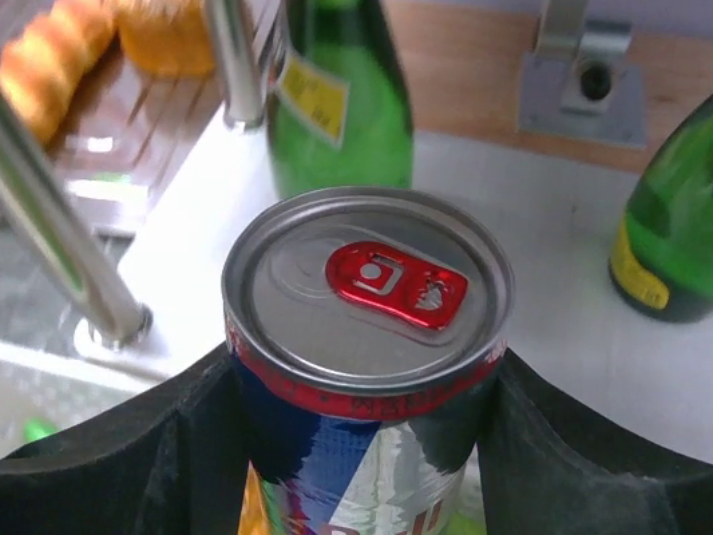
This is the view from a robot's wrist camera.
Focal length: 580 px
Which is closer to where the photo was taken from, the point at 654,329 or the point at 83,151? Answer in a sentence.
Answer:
In the comparison between the point at 654,329 and the point at 83,151, the closer to the camera is the point at 654,329.
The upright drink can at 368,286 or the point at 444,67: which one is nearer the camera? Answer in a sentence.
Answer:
Of the upright drink can at 368,286 and the point at 444,67, the lower depth value goes to the upright drink can at 368,286.
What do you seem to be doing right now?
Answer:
Gripping a drink can
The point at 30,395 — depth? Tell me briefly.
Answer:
The camera depth at the point at 30,395 is 28.5 centimetres.
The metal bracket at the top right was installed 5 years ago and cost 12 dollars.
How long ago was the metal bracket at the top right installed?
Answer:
5 years ago
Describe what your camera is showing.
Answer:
Two dark gripper fingers hold an upright drink can with a red pull tab, with green bottles, metal posts and some bread-like items behind it.
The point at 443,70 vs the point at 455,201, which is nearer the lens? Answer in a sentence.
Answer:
Measured from the camera, the closer of the point at 443,70 and the point at 455,201 is the point at 455,201.
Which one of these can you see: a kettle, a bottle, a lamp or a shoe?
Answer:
Bottle
